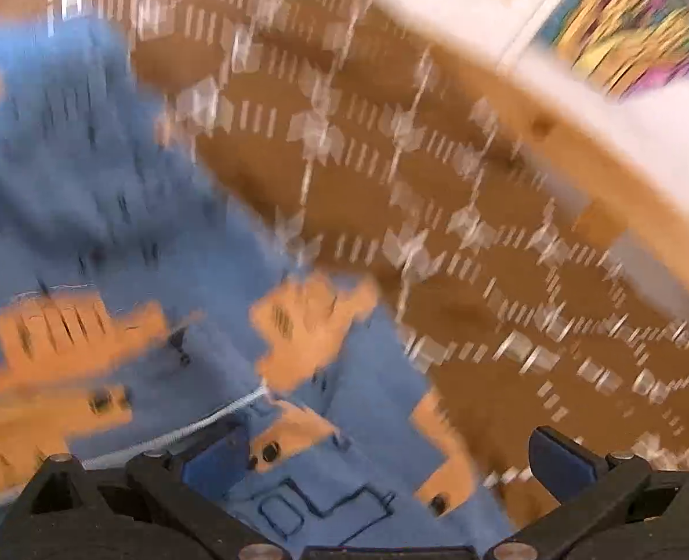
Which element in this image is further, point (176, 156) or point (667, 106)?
point (667, 106)

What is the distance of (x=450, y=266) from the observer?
0.839 feet

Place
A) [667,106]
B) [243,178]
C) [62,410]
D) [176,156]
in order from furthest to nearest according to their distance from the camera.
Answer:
[667,106] → [243,178] → [176,156] → [62,410]

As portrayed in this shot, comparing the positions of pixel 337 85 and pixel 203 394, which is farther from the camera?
pixel 337 85

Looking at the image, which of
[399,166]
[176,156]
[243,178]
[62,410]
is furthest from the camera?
[399,166]

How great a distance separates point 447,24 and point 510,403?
48.2 centimetres

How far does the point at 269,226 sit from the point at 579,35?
42.6 centimetres

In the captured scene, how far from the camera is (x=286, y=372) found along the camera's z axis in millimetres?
169

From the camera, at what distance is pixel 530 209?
1.122 feet

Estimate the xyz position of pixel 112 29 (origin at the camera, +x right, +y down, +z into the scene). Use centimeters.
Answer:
(-14.4, -15.5, 20.5)

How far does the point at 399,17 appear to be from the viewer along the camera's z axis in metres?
0.364

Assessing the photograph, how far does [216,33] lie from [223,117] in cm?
7.8

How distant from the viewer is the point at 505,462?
15.9 centimetres

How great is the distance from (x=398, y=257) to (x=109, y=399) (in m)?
0.165

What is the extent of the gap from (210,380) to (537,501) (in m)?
0.139

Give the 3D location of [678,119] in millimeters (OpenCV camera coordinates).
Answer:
(355, -190, 347)

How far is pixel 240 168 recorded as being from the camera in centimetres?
23.6

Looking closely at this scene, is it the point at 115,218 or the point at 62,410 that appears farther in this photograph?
the point at 115,218

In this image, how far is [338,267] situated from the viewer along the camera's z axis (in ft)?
0.755

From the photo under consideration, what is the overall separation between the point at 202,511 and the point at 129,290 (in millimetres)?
136

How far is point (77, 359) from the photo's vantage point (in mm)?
146

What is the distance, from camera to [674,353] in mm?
284

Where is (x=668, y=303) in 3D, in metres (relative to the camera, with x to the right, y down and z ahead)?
(0.311, 0.015, 0.333)
